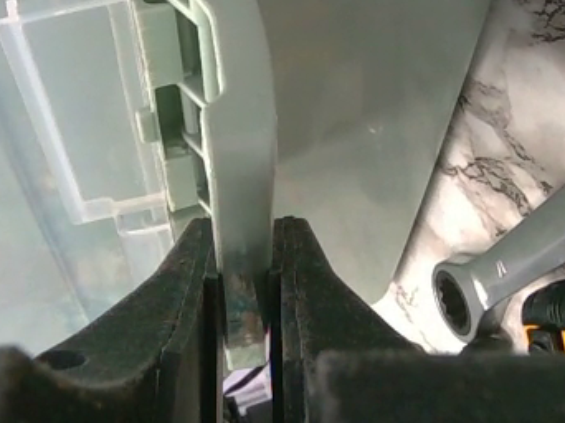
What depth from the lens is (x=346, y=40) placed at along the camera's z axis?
16.5 centimetres

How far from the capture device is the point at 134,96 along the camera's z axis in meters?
0.146

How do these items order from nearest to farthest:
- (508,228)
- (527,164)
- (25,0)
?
(25,0) → (527,164) → (508,228)

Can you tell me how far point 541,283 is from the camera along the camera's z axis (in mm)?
211

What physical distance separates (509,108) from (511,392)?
0.182 metres

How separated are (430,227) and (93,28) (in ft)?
0.625

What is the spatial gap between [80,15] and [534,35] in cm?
12.3

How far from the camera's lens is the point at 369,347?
7.7cm

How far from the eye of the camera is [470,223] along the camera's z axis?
24.8 cm

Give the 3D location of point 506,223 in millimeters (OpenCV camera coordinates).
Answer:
(77, 4, 224)

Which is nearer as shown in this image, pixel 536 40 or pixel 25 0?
pixel 25 0

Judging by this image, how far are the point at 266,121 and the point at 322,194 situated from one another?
0.131 m

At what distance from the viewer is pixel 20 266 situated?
0.199m

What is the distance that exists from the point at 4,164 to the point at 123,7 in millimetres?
61

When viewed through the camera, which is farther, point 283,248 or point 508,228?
point 508,228

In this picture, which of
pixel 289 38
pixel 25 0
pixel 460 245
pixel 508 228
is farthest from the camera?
pixel 460 245

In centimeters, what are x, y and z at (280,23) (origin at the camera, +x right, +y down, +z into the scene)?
(-0.1, -4.4, 14.9)

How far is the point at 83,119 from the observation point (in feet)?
0.491

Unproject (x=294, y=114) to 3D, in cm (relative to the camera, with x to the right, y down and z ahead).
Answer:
(0.3, -2.7, 18.0)

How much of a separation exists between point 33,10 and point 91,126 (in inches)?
1.28

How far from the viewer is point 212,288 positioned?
107 mm

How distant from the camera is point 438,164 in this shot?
0.257 meters

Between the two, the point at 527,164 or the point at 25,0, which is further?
the point at 527,164
